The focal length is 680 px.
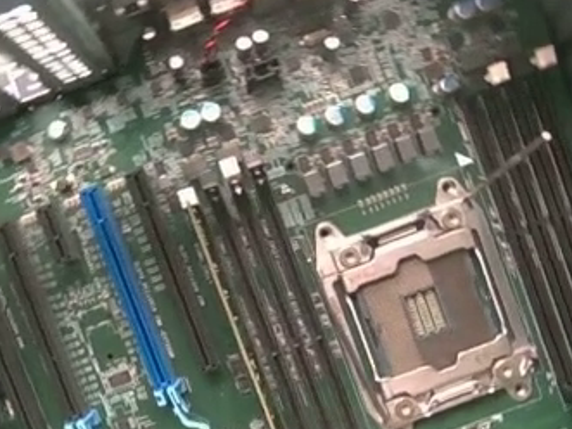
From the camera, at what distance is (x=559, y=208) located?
0.298m

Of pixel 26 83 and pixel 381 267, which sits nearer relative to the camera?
pixel 26 83

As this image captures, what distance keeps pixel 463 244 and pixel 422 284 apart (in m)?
0.024

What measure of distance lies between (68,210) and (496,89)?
191mm

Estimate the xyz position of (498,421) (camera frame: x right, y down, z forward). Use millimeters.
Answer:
(93, 91, 297)

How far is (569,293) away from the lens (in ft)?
0.976

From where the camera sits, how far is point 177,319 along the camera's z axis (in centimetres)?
29.2

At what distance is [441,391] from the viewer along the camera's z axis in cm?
29.2

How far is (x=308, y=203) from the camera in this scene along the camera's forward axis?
297 millimetres

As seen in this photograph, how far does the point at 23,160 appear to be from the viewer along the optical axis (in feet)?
0.955

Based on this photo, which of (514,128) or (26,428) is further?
(514,128)

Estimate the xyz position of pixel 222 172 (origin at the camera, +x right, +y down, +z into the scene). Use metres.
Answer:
(-0.026, -0.017, 0.282)

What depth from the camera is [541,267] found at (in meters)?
0.300

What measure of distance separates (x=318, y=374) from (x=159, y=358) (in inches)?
2.72

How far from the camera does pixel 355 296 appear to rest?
0.294 metres

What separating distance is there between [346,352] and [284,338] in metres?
0.028

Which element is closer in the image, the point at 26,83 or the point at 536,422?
the point at 26,83

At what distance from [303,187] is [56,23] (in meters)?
0.122

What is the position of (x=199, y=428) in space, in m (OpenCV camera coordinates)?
(-0.036, 0.088, 0.273)

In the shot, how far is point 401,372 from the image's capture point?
0.293 metres

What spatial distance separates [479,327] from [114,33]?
0.655 ft
